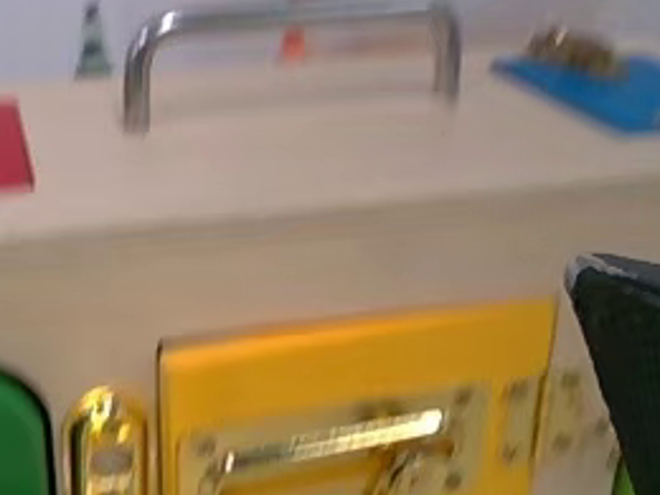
The z-distance from the camera to the point at (130, 318) is 23.0 centimeters.
By my estimate, the point at (229, 11) is 27.2 centimeters from the camera.
The estimated depth of the point at (135, 468) from the camera is 23.8 centimeters.
From the viewpoint of this photo, the point at (397, 181) is 25.2 centimeters away.
Between the point at (229, 11) and the point at (130, 318), the distance is 9.3 centimeters.
The point at (511, 214) has a depth from the camera of 25.6 centimeters.
The depth of the point at (67, 176) is 24.6 centimeters.
The camera is separated from the point at (486, 257) by 25.7 centimeters.
